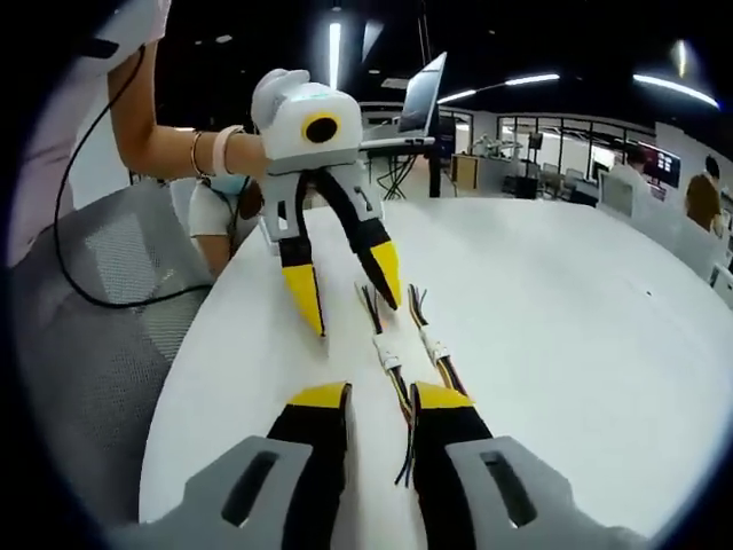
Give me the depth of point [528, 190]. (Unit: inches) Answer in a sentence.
It's about 144.1 inches away.

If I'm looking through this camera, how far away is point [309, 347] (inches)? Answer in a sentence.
I'd say 6.8 inches.

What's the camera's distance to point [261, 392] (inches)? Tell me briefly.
Maybe 5.4 inches.

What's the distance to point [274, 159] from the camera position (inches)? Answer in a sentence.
The depth is 6.0 inches.

